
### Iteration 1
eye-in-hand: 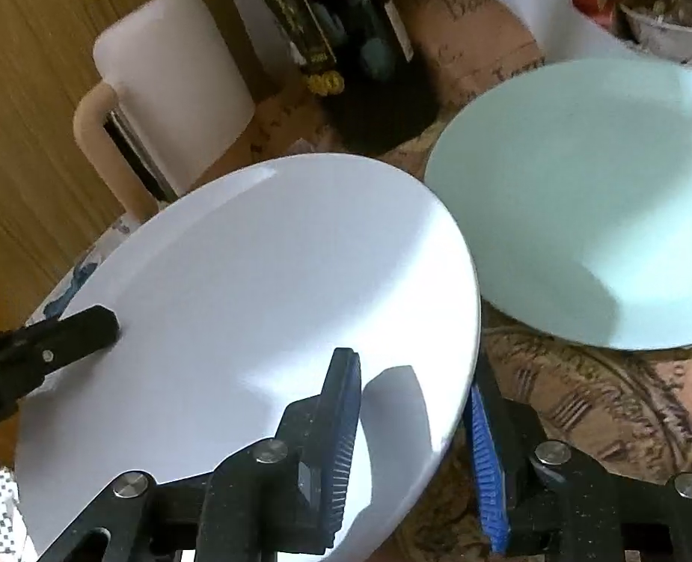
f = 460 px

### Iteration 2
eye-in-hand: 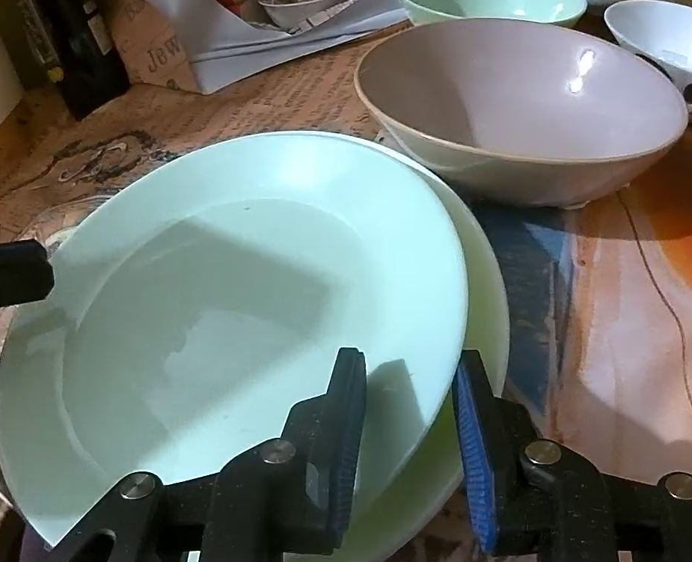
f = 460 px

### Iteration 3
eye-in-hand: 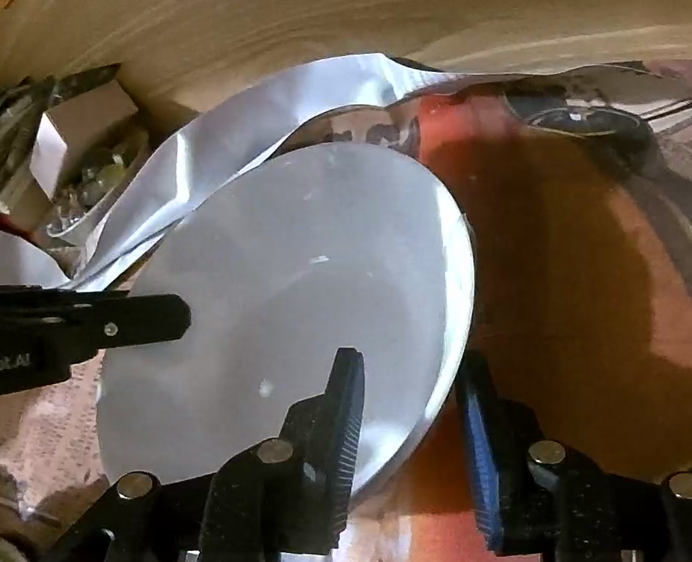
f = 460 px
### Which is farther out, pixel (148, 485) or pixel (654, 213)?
Pixel (654, 213)

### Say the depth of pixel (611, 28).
18.0 centimeters

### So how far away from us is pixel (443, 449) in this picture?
14.4 centimeters

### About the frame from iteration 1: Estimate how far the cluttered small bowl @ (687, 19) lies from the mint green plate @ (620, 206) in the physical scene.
15.3 centimeters

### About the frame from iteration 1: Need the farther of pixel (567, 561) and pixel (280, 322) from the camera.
Pixel (280, 322)

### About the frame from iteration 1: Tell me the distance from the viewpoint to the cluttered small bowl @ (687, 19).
19.1 centimeters

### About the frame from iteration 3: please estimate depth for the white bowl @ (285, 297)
18.2 centimeters

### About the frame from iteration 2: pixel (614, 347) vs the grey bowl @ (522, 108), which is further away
The grey bowl @ (522, 108)

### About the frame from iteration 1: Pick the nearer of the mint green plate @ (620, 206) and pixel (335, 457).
Pixel (335, 457)

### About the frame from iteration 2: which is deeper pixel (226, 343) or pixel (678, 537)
Pixel (226, 343)

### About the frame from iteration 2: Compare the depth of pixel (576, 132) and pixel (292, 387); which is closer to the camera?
Pixel (292, 387)

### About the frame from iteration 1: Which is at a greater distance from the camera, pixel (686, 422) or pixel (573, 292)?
Pixel (573, 292)

